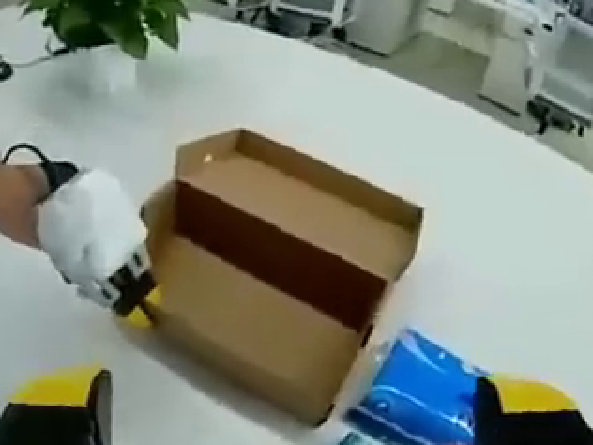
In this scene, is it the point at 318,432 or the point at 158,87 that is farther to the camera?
the point at 158,87

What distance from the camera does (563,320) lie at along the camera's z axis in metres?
0.51

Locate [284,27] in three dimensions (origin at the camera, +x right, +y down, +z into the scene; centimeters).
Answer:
(-7.6, -140.0, 260.6)

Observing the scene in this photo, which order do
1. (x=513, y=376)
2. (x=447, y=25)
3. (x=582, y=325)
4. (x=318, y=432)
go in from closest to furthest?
1. (x=318, y=432)
2. (x=513, y=376)
3. (x=582, y=325)
4. (x=447, y=25)

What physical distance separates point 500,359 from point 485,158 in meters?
0.47

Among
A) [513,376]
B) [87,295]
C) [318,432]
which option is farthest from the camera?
[513,376]

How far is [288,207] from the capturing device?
0.52m

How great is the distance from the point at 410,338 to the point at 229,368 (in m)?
0.19

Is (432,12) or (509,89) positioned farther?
(432,12)

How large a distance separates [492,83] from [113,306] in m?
3.00

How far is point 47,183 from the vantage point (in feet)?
0.90

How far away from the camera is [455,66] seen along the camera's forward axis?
3.10m

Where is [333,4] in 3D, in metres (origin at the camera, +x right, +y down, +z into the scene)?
(0.249, -1.389, 2.261)

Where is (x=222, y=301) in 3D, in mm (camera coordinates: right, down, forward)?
(-88, 95, 463)

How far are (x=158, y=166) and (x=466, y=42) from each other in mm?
4176

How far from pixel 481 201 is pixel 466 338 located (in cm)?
29.6

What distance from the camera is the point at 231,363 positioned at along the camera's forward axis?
14.20 inches

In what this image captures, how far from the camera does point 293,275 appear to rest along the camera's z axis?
0.46 m

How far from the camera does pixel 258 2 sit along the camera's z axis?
2469mm

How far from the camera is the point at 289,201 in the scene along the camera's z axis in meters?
0.53

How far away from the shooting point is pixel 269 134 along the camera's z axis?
716 millimetres

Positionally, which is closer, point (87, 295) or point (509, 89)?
point (87, 295)

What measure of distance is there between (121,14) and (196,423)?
2.207 ft
